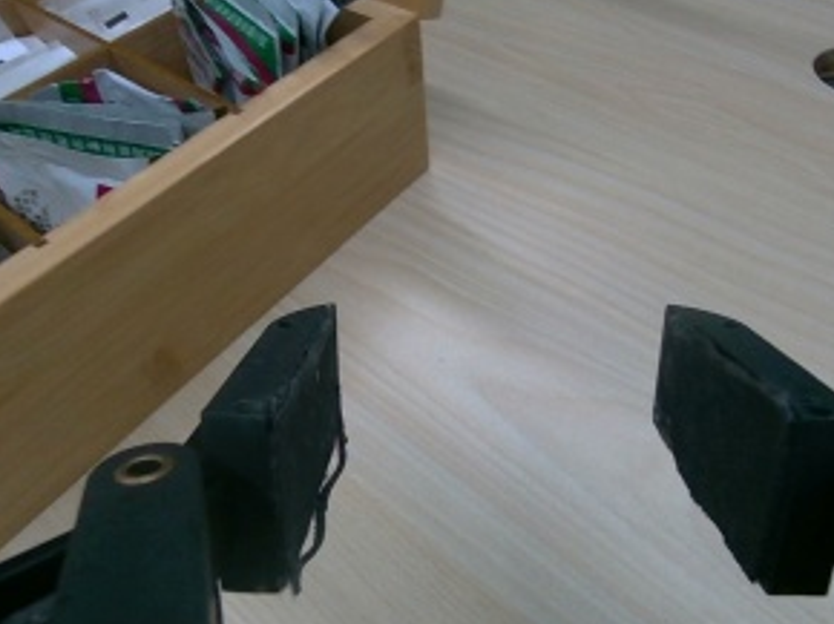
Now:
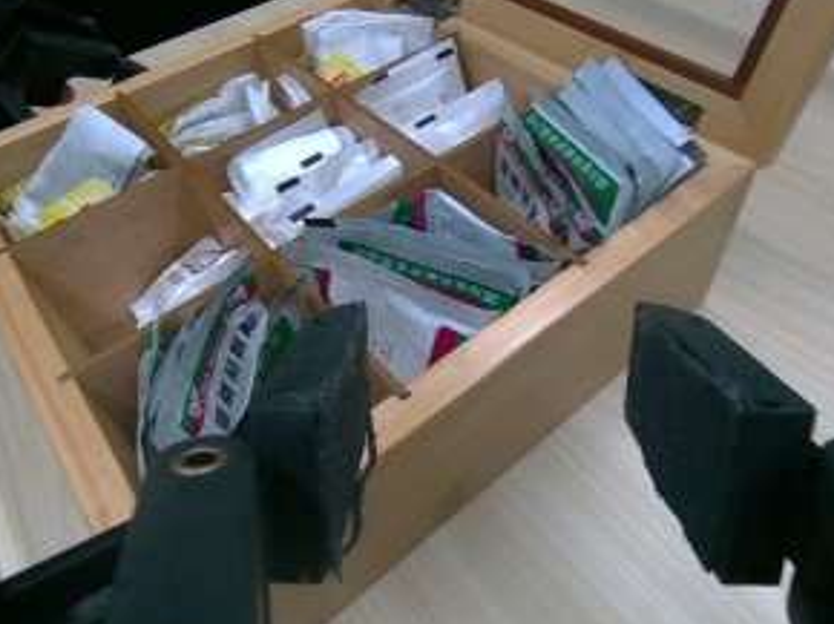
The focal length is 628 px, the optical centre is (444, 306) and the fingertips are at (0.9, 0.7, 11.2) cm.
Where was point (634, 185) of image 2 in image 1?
[281, 34]
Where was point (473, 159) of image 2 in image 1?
[155, 45]
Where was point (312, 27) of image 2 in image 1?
out of view
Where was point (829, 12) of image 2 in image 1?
out of view
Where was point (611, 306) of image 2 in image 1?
[283, 152]
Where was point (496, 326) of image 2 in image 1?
[144, 173]
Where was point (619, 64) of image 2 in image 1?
out of view
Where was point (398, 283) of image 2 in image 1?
[54, 153]
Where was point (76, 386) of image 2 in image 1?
out of view
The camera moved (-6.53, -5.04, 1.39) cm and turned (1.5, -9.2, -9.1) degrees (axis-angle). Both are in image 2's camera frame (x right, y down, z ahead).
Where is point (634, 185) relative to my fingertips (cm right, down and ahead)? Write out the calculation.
Same point in image 1: (281, 34)
Lens distortion: small
With the camera's turn undone = (281, 34) rotated by (-1.5, 9.2, 9.1) degrees = (428, 45)
Disparity in x = 428 − 634 = -206 px
Pixels from centre = 428 − 444 = -16 px
Depth = (focal length × move right − pixels from centre × move ahead) ÷ disparity = (628 × (-6.53) − (-16) × 1.39) ÷ (-206) = (-4100.84 − (-22.24)) ÷ (-206) = -4078.6 ÷ (-206) = 19.8 cm
Right of the camera = (x − centre x) × depth ÷ focal length = (634 − 444) × 19.8 ÷ 628 = 6.0 cm
Down from the camera = (y − centre y) × depth ÷ focal length = (185 − 306) × 19.8 ÷ 628 = -3.8 cm
Offset = (right, down, depth) − fingertips = (6.0, -3.8, 19.8) − (0.9, 0.7, 11.2) = (5.1, -4.5, 8.6) cm
Between the fingers? no
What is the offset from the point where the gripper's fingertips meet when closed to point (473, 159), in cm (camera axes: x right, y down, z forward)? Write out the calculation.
Same point in image 1: (155, 45)
Lens distortion: small
With the camera's turn undone = (155, 45) rotated by (-1.5, 9.2, 9.1) degrees = (311, 45)
Disparity in x = 311 − 473 = -162 px
Pixels from centre = 311 − 444 = -133 px
Depth = (focal length × move right − pixels from centre × move ahead) ÷ disparity = (628 × (-6.53) − (-133) × 1.39) ÷ (-162) = (-4100.84 − (-184.87)) ÷ (-162) = -3915.97 ÷ (-162) = 24.2 cm
Right of the camera = (x − centre x) × depth ÷ focal length = (473 − 444) × 24.2 ÷ 628 = 1.1 cm
Down from the camera = (y − centre y) × depth ÷ focal length = (159 − 306) × 24.2 ÷ 628 = -5.7 cm
Offset = (right, down, depth) − fingertips = (1.1, -5.7, 24.2) − (0.9, 0.7, 11.2) = (0.2, -6.4, 13.0) cm
Between the fingers? no
